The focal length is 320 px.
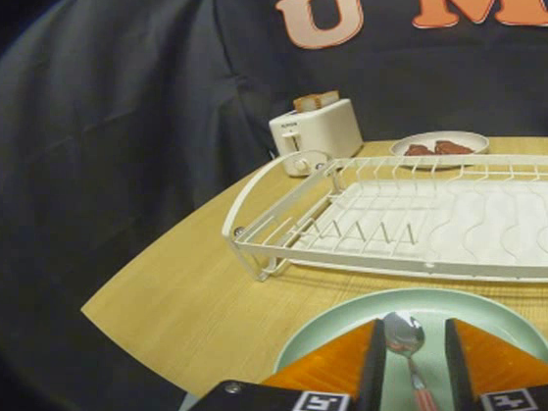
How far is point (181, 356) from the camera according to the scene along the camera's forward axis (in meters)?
0.323

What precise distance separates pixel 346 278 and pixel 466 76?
2.081 ft

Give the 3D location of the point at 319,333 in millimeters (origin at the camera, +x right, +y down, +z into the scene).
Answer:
(30, 121, 246)

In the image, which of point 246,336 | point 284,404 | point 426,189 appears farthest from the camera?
point 426,189

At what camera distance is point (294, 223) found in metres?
0.510

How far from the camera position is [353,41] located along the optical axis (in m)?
0.753

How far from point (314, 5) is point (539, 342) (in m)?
0.995

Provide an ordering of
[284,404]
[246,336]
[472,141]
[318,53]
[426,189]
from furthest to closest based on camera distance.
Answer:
[318,53] > [472,141] > [426,189] > [246,336] > [284,404]

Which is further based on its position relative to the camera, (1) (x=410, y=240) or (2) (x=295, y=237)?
(2) (x=295, y=237)

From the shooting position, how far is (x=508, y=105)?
0.571m

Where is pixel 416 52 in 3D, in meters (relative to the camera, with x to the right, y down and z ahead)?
(0.312, -0.445, 0.658)

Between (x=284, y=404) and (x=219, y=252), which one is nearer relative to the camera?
(x=284, y=404)

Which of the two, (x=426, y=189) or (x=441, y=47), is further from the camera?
(x=441, y=47)

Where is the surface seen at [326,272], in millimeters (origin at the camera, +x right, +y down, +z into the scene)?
(60, 90, 368)

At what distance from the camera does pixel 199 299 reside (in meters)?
0.410

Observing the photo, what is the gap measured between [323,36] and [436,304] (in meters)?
0.870

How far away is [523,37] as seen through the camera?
1.514ft

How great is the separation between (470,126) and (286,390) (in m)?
0.808

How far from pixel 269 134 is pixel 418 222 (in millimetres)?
806

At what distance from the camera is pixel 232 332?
0.330 meters

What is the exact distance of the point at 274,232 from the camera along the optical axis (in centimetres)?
48.6

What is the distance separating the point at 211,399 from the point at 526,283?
297mm

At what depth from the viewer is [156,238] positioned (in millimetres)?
1093
